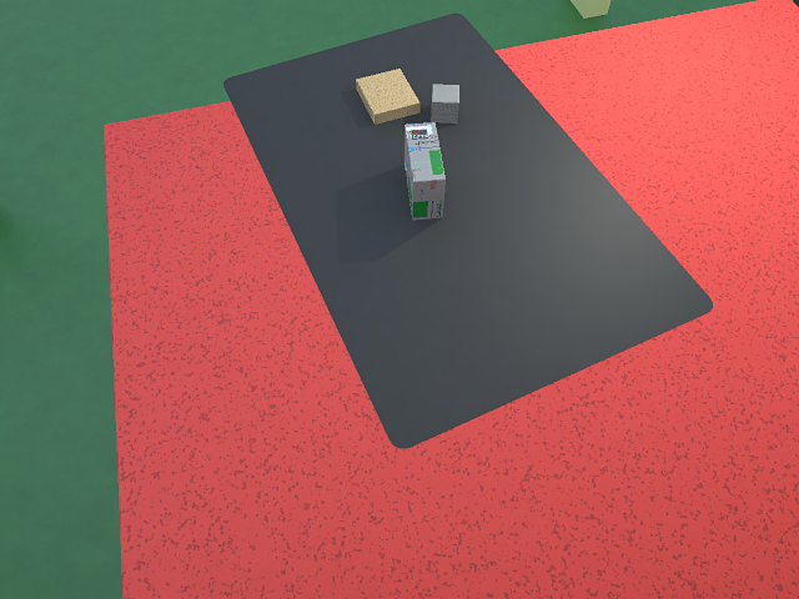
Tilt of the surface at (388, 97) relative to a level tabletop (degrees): 0 degrees
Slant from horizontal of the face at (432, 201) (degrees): 90 degrees
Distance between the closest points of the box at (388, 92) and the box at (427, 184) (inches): 4 in
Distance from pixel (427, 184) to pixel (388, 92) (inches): 9 in
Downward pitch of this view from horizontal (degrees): 57 degrees
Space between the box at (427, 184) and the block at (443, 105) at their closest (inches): 3 in
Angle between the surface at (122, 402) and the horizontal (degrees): 2 degrees
